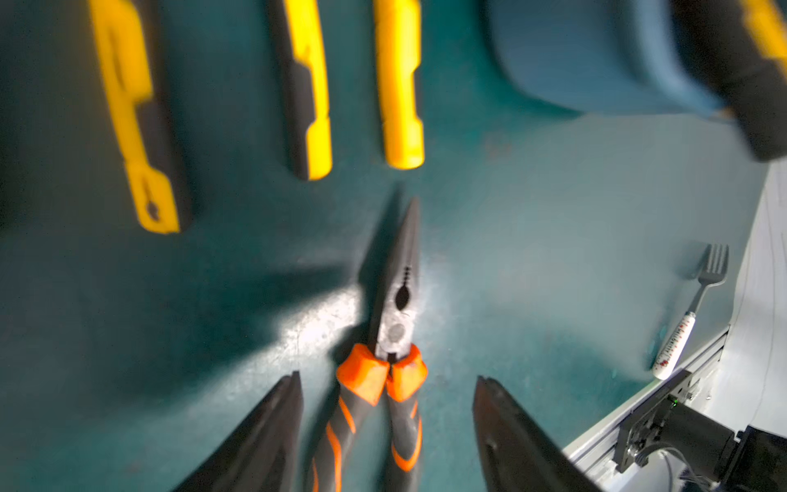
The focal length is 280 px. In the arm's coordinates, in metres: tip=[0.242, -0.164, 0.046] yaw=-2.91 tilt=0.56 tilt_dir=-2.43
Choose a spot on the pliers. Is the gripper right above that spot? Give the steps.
Pliers: at (383, 364)
Spot straight below the gripper: (352, 341)
Offset right in the image ≈ 0.011 m
Offset up in the image ≈ -0.008 m
Image right, in the arm's axes = (cos(yaw), sin(yaw)) = (cos(-2.91), sin(-2.91)) = (-0.973, -0.230)
Image up, in the arm's axes = (-sin(yaw), cos(yaw)) = (0.230, -0.973)
Move = offset right · image right + offset up · image up = 0.011 · (-0.973, -0.230) + (-0.008) · (0.230, -0.973) = (-0.013, 0.005) m
Target = tip + move = (0.242, -0.164) + (-0.013, 0.005) = (0.229, -0.159) m
Length of the move = √((-0.013)² + 0.005²) = 0.014 m
Lined up (within 0.02 m)? 0.014 < 0.02, so yes
